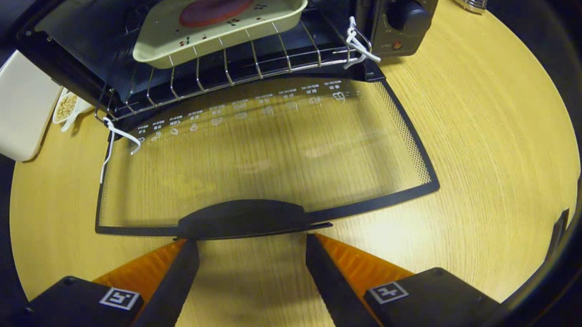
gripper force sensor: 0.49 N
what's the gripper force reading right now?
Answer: 0.49 N
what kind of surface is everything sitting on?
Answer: it's a light, yellowish wood-grain tabletop.
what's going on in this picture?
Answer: a gripper with black and orange fingers is near the open glass door of a small oven, which has a cream tray with something red on it sitting on the wire rack.
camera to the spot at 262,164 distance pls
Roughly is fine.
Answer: 0.20 m
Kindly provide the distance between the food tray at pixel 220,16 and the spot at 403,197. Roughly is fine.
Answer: 0.23 m
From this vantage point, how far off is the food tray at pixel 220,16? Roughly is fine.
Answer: 0.15 m
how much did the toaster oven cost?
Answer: can't tell from the photo
